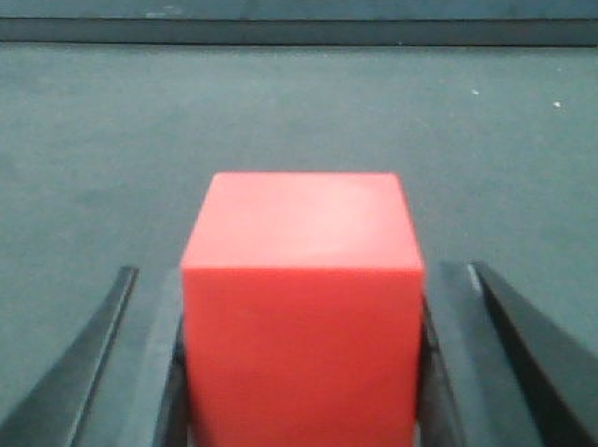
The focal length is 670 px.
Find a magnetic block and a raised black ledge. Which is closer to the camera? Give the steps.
Magnetic block: pixel (302, 331), depth ≈ 9.5 cm
Raised black ledge: pixel (268, 11), depth ≈ 99.0 cm
Depths: 9.5 < 99.0
Closer to the camera: magnetic block
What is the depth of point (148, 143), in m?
0.735
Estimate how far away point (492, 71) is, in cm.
87.8
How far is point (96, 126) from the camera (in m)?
0.784
